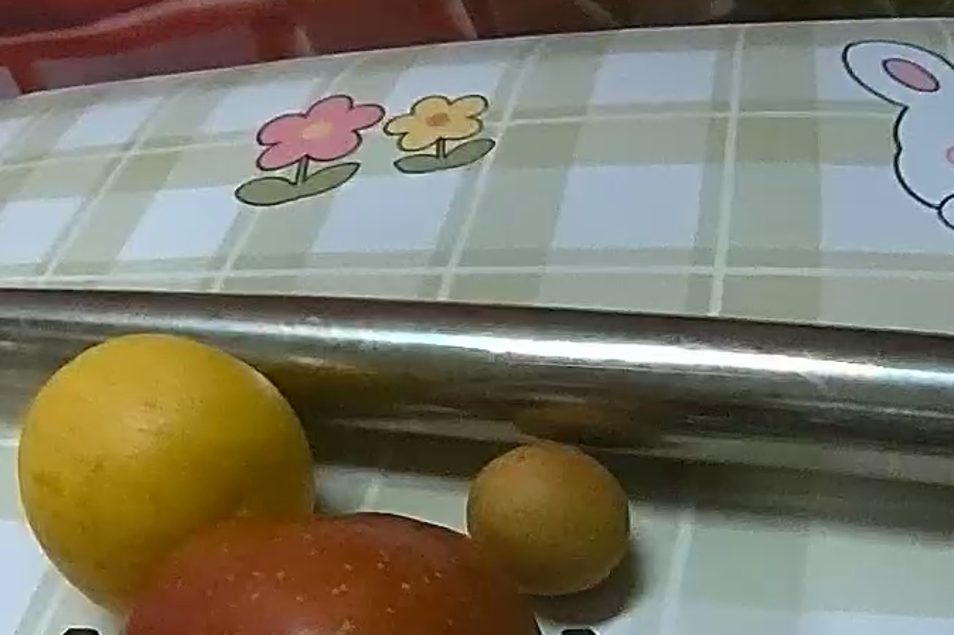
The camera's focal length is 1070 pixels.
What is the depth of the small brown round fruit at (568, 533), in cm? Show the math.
Physical span ≈ 2.9 cm
Edges: (496, 457), (610, 577)
Apparent span = sqrt((610 - 496)^2 + (577 - 457)^2) = 166 px
Depth = focal length * physical span / apparent span = 1070 * 2.9 / 166 = 18.7 cm
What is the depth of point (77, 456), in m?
0.187
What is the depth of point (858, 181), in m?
0.229
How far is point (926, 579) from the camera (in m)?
0.162
